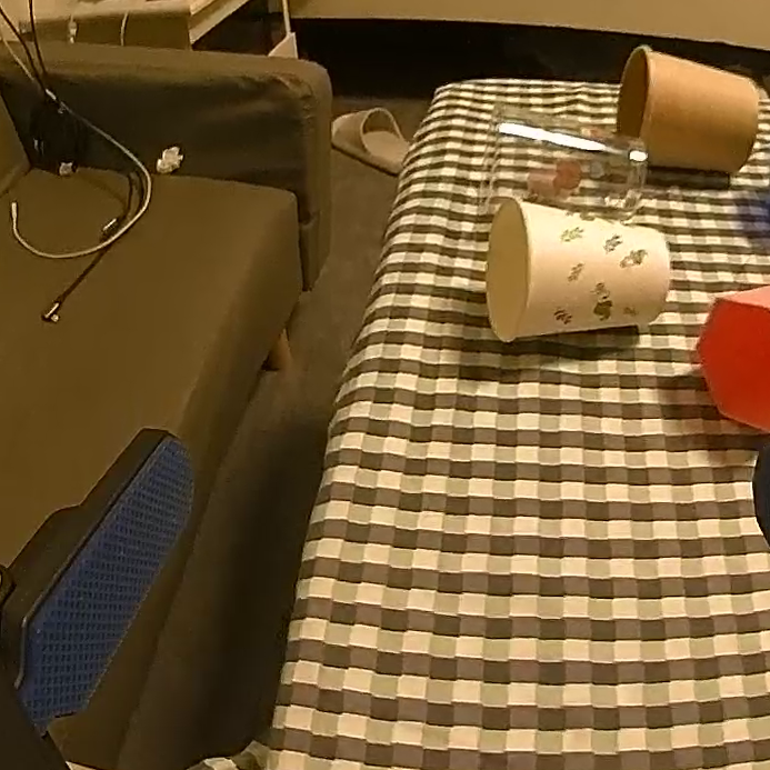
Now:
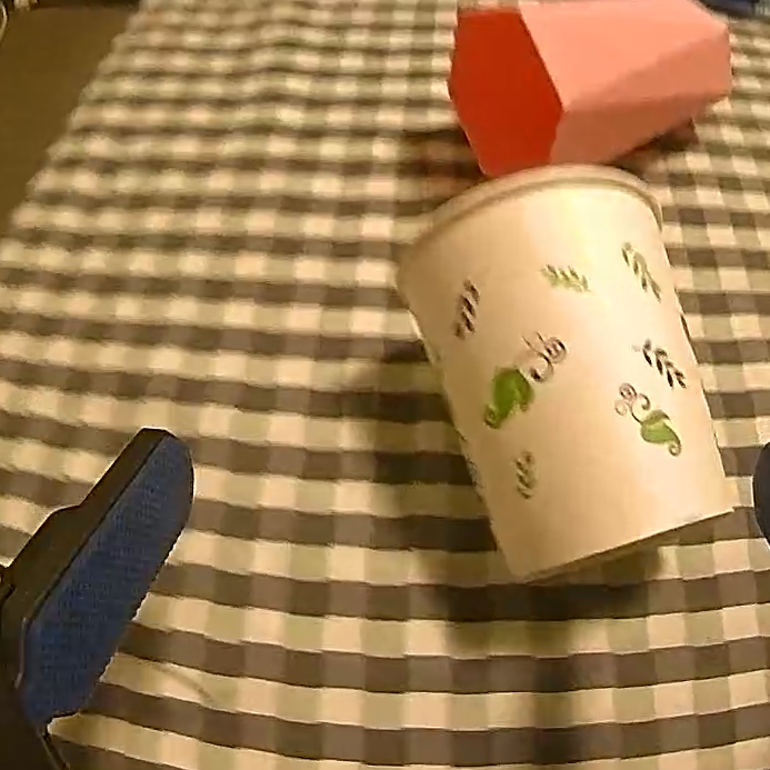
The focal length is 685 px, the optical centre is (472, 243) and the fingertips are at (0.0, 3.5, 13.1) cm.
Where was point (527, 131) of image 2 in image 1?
[768, 394]
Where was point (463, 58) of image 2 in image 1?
[715, 335]
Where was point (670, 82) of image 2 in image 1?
out of view
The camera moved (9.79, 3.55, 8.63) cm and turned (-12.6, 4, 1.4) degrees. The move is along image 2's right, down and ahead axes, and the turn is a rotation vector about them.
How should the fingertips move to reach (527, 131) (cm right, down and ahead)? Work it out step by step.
In image 1: (768, 394)
Lens distortion: too large to triangulate
Depth by eye ≈ 21.7 cm
Right of the camera = (x - centre x) * depth / focal length = (527 - 472) * 21.7 / 685 = 1.7 cm
Down from the camera = (y - centre y) * depth / focal length = (131 - 243) * 21.7 / 685 = -3.5 cm
From the fingertips = (right, down, depth) - fingertips = (1.7, -3.5, 21.7) - (0.0, 3.5, 13.1) = (1.7, -7.0, 8.6) cm
If I closed now, would that point be between the fingertips? no
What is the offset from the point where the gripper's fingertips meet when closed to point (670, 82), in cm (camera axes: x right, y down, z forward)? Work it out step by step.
In image 1: out of view, so can't triangulate
Depth by eye ≈ 22.6 cm
Right of the camera ≈ 6.9 cm
Down from the camera ≈ -5.6 cm
From the fingertips = (right, down, depth) - fingertips = (6.9, -5.6, 22.6) - (0.0, 3.5, 13.1) = (6.9, -9.1, 9.5) cm
If I closed now, would that point be between the fingertips? no
